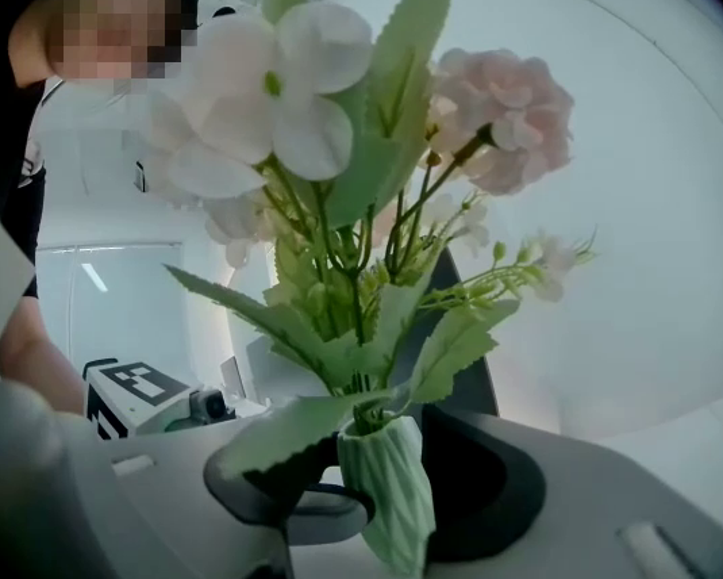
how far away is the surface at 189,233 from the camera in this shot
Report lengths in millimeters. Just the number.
1647

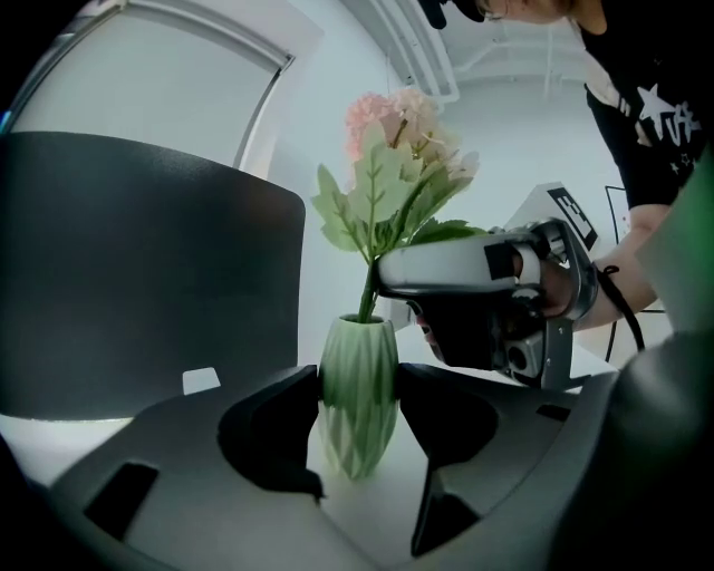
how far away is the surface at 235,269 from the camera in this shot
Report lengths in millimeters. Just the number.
139

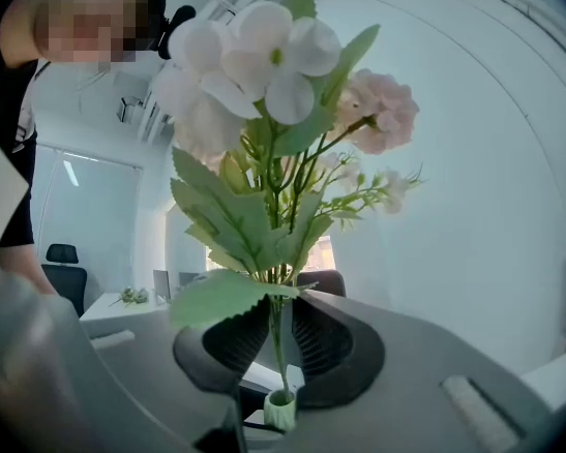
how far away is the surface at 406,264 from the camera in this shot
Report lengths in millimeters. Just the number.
227

